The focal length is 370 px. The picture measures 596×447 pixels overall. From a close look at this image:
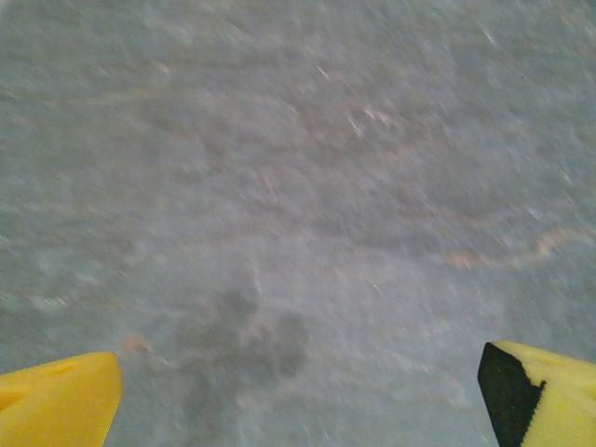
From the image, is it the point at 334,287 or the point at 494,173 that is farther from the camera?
the point at 494,173

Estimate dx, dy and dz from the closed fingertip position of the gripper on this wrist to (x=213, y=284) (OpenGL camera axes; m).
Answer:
(-0.056, -0.006, -0.156)

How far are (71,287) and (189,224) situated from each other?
0.085m

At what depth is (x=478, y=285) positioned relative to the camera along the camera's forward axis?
279 mm

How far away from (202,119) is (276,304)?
14.6 centimetres

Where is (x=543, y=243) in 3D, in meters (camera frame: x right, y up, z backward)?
(0.203, -0.015, -0.295)

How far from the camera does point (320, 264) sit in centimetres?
26.4

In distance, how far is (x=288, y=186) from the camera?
0.272m

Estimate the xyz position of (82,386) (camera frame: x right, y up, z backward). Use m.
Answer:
(-0.046, -0.035, -0.079)

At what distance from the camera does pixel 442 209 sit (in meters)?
0.287

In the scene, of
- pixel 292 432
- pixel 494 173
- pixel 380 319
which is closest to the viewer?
pixel 292 432

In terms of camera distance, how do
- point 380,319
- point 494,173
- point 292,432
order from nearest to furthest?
point 292,432 < point 380,319 < point 494,173

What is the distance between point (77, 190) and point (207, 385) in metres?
0.158

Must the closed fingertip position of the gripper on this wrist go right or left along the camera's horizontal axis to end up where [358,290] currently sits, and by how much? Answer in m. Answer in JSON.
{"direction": "right", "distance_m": 0.046}

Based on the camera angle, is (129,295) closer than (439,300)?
Yes

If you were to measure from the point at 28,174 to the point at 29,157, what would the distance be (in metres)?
0.012

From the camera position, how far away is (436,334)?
0.266 meters

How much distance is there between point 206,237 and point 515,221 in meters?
0.244

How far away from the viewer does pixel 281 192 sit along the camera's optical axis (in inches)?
10.65

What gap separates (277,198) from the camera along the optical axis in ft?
0.882

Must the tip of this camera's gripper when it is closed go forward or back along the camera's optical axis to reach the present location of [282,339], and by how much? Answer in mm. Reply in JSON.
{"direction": "forward", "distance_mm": 156}

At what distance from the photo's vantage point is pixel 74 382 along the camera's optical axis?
3.01 inches

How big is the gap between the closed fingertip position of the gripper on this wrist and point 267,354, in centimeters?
16.3

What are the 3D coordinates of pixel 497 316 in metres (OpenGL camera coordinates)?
(0.155, -0.070, -0.276)

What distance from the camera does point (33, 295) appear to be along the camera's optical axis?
0.232 metres

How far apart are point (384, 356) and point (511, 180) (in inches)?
7.11

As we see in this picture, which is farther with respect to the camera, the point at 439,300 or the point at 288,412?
the point at 439,300
